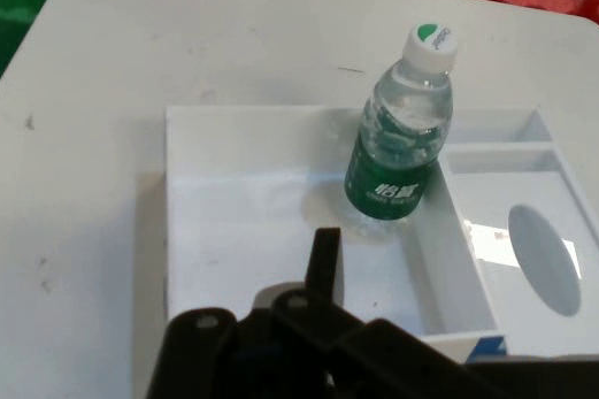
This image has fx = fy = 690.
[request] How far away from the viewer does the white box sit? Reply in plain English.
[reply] The white box sits 54.1 centimeters from the camera.
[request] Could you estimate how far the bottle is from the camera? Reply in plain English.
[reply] The depth of the bottle is 45.8 centimeters.
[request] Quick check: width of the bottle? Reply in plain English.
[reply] The bottle has a width of 6.0 centimeters.
